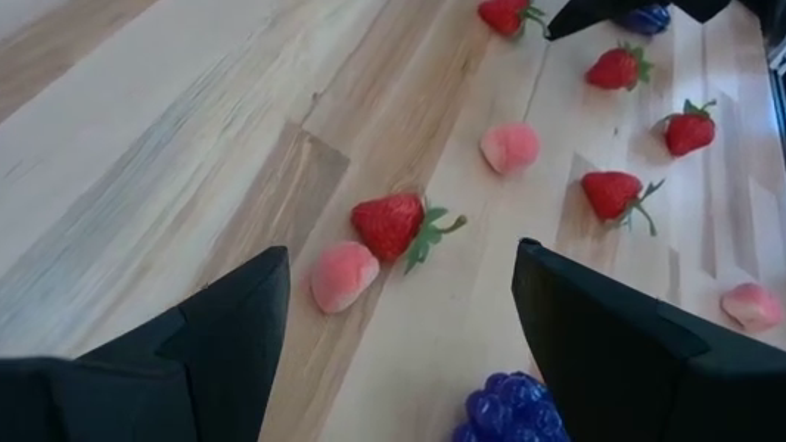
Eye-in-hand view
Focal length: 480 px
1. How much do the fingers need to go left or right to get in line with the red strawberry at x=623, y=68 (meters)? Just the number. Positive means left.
-0.196
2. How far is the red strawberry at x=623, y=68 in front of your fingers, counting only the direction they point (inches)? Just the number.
10.9
